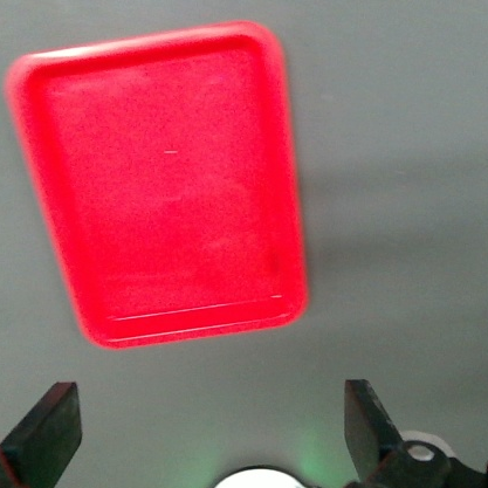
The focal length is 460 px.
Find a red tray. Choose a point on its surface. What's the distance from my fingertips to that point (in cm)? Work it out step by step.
Where the fingertips would meet: pixel (213, 410), depth ≈ 16.4 cm
Red tray: pixel (157, 145), depth ≈ 48.3 cm
Forward = object depth - fingertip depth = 48.3 - 16.4 = 31.9 cm
Right of the fingertips ≈ -8.0 cm
Down from the fingertips ≈ -16.2 cm
Straight-line distance = √(forward² + right² + down²) = √(31.9² + (-8.0)² + (-16.2)²) = 36.7 cm
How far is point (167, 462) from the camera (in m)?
0.642
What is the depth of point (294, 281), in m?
0.523
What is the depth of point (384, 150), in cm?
49.3
